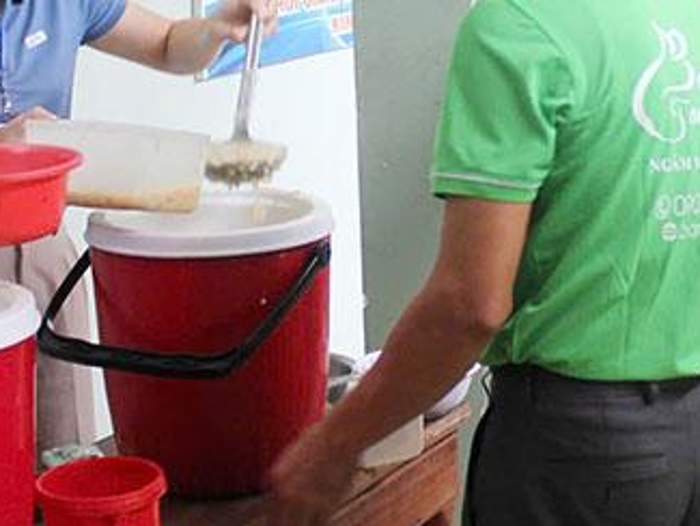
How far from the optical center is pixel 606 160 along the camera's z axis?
71.7 inches

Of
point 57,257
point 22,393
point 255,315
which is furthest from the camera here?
point 57,257

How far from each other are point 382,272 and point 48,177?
5.88ft

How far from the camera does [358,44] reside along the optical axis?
3406mm

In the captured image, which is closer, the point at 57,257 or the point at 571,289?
the point at 571,289

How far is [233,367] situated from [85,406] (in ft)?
2.99

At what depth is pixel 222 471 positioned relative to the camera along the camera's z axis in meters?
1.89

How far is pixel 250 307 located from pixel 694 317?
0.50 m

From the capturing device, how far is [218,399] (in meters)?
1.84

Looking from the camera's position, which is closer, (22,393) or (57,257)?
(22,393)

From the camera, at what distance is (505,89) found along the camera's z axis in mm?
1771

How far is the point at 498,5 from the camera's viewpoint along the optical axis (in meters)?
1.80

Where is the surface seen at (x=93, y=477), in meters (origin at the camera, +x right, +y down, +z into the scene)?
(-0.25, 0.21, 1.72)

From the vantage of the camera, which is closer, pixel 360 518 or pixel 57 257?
pixel 360 518

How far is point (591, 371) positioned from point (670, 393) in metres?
0.11

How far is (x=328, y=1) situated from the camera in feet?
16.4

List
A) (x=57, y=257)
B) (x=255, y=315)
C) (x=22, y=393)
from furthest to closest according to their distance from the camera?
(x=57, y=257) > (x=255, y=315) > (x=22, y=393)

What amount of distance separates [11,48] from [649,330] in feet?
3.43

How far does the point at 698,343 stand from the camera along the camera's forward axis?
6.35 ft

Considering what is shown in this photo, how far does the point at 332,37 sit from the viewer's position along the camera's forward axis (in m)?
5.03

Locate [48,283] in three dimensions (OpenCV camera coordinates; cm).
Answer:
(-43, 3, 245)

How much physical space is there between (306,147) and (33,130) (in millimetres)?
2999

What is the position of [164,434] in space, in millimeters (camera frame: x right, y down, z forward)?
(-199, 183, 1866)
